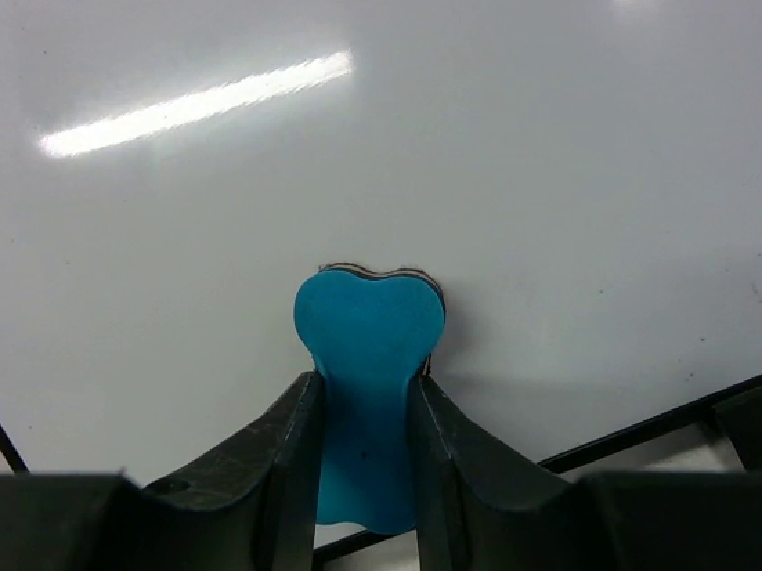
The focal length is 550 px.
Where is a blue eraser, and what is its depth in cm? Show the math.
Position in the image: (368, 321)
Endpoints: (339, 523), (375, 273)
Size in pixels = √((375 - 339)² + (523 - 273)²) = 253 px
Actual size ≈ 6.8 cm
Distance from the camera = focal length × actual size / size in pixels = 550 × 6.8 / 253 = 14.8 cm
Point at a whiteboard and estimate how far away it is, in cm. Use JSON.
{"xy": [509, 161], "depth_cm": 14.6}
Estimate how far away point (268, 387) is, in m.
0.180
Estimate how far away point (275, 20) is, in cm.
15.2
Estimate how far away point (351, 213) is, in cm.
16.0
